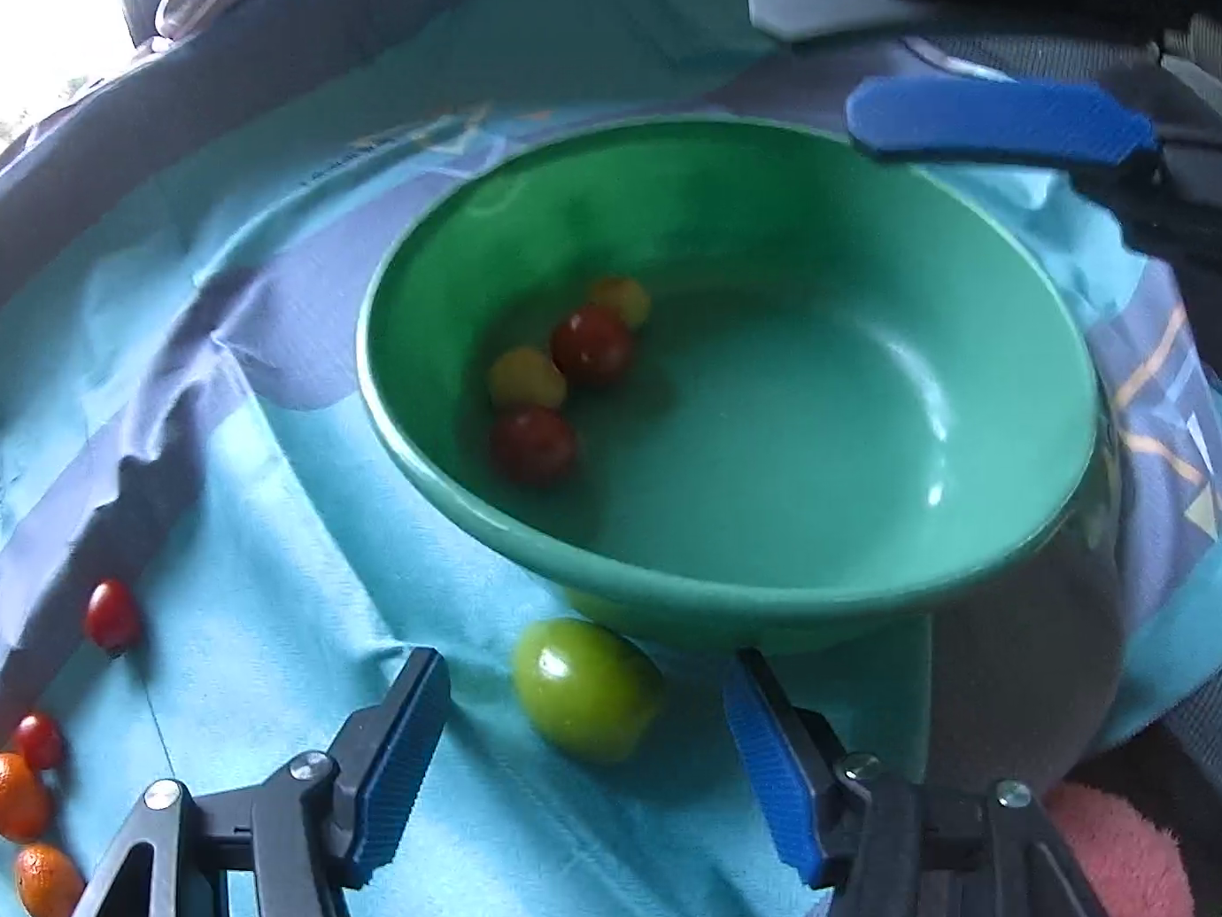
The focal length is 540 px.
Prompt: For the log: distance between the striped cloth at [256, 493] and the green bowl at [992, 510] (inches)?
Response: 8.9 inches.

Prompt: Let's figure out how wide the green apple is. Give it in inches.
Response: 1.5 inches.

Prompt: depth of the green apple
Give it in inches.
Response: 4.8 inches.

